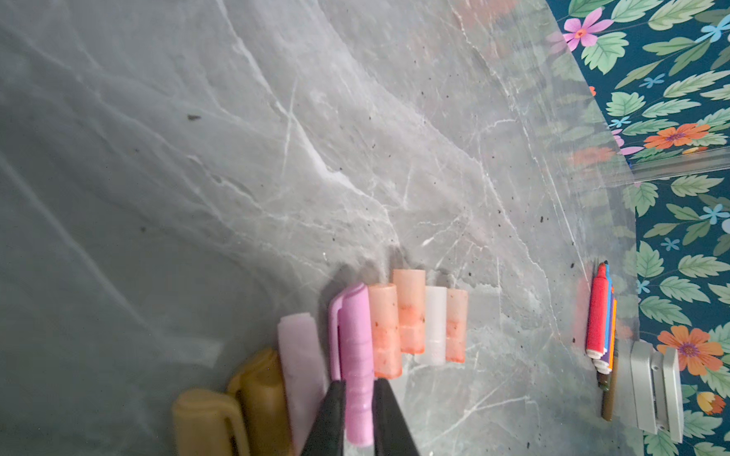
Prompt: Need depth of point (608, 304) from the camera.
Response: ~361 millimeters

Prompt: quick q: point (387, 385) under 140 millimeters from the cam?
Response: yes

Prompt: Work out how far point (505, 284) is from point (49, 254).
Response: ~238 millimeters

